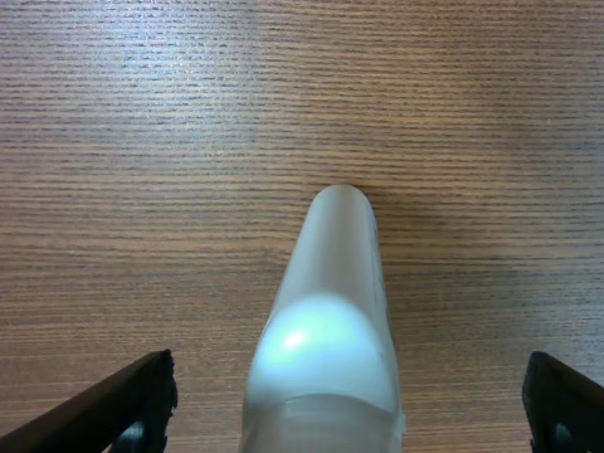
Depth of the white bottle from the viewer in cm? Round it. Reply in plain English.
Roughly 7 cm.
